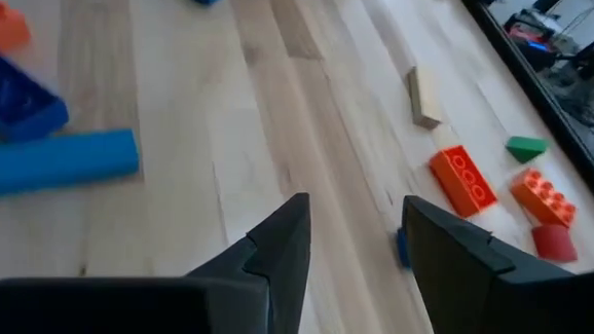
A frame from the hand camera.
Prompt: Relative to the orange studded block at pixel x=465, y=186, does the gripper go toward or away from it when sliding slightly right in the camera's view? Format: JSON
Response: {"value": "toward"}

Prompt: Which of the red block at pixel x=552, y=237 or the blue block at pixel x=61, y=160 could a straight wire from the camera reach only using the longer length? Format: JSON
Response: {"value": "the red block"}

Prompt: If this image were a map with north pointing up, which of the red block at pixel x=552, y=237 or the orange studded block at pixel x=465, y=186 would lie further north? Format: JSON
Response: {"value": "the orange studded block"}

Prompt: If I exchange the positions of the red block at pixel x=552, y=237 and the blue block at pixel x=61, y=160, which way does the blue block at pixel x=61, y=160 travel in this photo, left or right? Format: JSON
Response: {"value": "right"}

Prompt: In the camera image, which one lacks the other on its right side: the blue block at pixel x=61, y=160 or the orange studded block at pixel x=465, y=186? Format: JSON
Response: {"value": "the orange studded block"}

Prompt: Nudging the red block at pixel x=552, y=237 so it sits nearer the image's vertical centre line means moving it which way, left or right? Format: JSON
Response: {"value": "left"}

